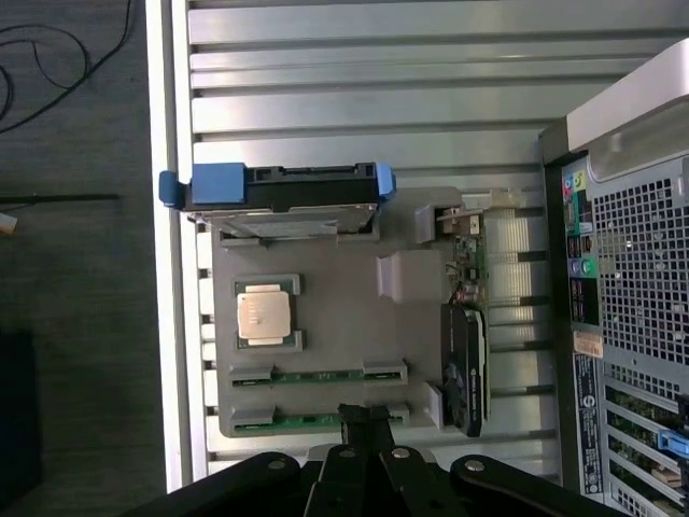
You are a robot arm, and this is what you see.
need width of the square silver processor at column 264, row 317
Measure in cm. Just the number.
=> 4.3
